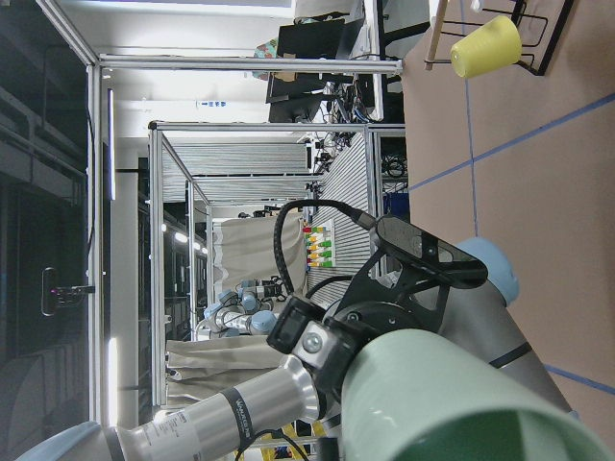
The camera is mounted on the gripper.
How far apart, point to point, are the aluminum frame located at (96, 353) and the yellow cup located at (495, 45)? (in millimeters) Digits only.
1242
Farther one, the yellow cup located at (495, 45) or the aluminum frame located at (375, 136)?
aluminum frame
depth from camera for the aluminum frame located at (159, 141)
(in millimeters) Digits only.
1903
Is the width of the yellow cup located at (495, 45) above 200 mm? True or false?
False.
